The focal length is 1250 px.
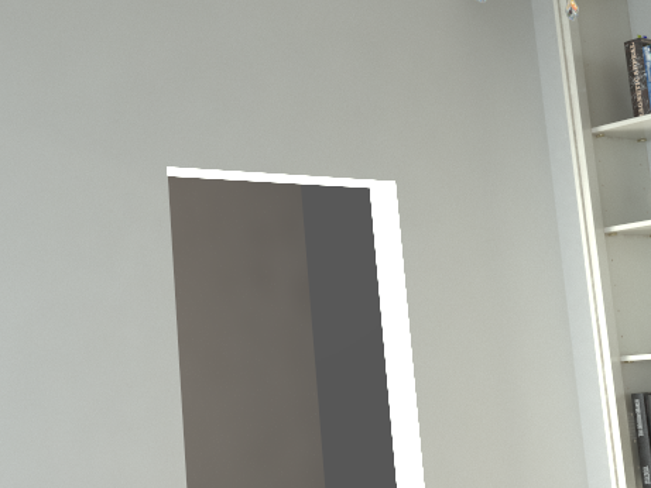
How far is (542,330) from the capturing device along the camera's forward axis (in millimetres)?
4478

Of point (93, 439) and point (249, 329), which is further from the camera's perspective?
point (249, 329)

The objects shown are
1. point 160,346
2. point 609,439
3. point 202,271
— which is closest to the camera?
point 160,346

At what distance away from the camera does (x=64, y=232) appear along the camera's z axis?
3238mm

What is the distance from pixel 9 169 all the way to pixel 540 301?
209 centimetres

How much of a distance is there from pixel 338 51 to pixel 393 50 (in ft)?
0.83

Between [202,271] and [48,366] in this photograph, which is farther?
[202,271]

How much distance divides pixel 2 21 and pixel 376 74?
4.46 ft

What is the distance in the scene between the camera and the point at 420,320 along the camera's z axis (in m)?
4.08

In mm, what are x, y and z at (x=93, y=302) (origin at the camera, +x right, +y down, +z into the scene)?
(-608, 154, 3270)

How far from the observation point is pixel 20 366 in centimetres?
310

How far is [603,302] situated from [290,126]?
1.14 meters

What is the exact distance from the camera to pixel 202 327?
5.50 m

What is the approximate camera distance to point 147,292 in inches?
133

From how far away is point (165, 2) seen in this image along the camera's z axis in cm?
356

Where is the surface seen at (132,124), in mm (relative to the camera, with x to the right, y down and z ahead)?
(-534, -329, 3423)

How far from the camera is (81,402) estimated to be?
321cm

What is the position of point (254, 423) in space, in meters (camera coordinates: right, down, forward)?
(-0.32, 0.80, 5.62)

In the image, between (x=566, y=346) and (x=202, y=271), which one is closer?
(x=566, y=346)

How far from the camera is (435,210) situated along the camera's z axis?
13.8ft

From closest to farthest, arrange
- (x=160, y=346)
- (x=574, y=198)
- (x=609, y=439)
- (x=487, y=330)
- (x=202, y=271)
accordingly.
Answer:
(x=160, y=346), (x=609, y=439), (x=487, y=330), (x=574, y=198), (x=202, y=271)

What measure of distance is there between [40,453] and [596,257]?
74.1 inches

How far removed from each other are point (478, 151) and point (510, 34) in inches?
20.4
